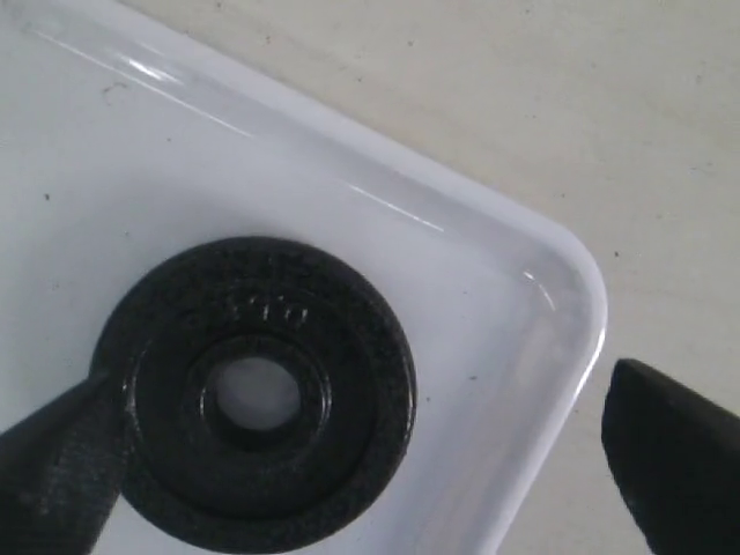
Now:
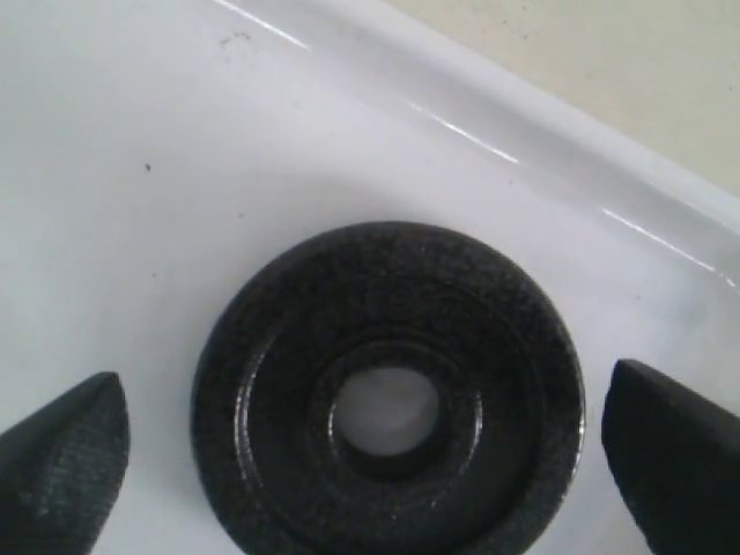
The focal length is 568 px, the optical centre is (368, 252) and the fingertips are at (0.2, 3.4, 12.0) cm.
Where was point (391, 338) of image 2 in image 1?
[249, 333]
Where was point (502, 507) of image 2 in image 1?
[346, 467]
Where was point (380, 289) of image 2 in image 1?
[239, 293]
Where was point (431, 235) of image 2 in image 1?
[277, 248]
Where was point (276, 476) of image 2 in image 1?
[159, 448]
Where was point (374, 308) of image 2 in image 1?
[234, 309]
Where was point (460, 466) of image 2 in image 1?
[311, 436]
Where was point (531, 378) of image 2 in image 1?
[366, 362]
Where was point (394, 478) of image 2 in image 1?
[261, 447]
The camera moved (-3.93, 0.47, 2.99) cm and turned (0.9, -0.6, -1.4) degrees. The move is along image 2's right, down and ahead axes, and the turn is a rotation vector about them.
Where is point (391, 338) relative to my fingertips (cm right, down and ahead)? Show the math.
Match in image 1: (249, 333)
Lens distortion: small
Without the rotation = (249, 333) rotated by (-0.9, 0.6, 1.4) degrees = (253, 339)
Disparity in x = 253 - 391 = -138 px
Pixels from centre = 253 - 368 = -115 px
Depth = (focal length · move right - pixels from centre · move ahead) / disparity = (568 · (-3.93) - (-115) · 2.99) / (-138) = (-2232.24 - (-343.85)) / (-138) = -1888.39 / (-138) = 13.7 cm
Right of the camera = (x - centre x) · depth / focal length = (391 - 368) · 13.7 / 568 = 0.6 cm
Down from the camera = (y - centre y) · depth / focal length = (338 - 252) · 13.7 / 568 = 2.1 cm
Offset = (right, down, depth) - fingertips = (0.6, 2.1, 13.7) - (0.2, 3.4, 12.0) = (0.4, -1.3, 1.7) cm
Between the fingers? no
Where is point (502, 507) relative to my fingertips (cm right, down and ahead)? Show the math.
Match in image 1: (346, 467)
Lens distortion: small
Without the rotation = (346, 467) rotated by (-0.9, 0.6, 1.4) degrees = (346, 477)
Disparity in x = 346 - 502 = -156 px
Pixels from centre = 346 - 368 = -22 px
Depth = (focal length · move right - pixels from centre · move ahead) / disparity = (568 · (-3.93) - (-22) · 2.99) / (-156) = (-2232.24 - (-65.78)) / (-156) = -2166.46 / (-156) = 13.9 cm
Right of the camera = (x - centre x) · depth / focal length = (502 - 368) · 13.9 / 568 = 3.3 cm
Down from the camera = (y - centre y) · depth / focal length = (507 - 252) · 13.9 / 568 = 6.2 cm
Offset = (right, down, depth) - fingertips = (3.3, 6.2, 13.9) - (0.2, 3.4, 12.0) = (3.1, 2.8, 1.9) cm
Between the fingers? no
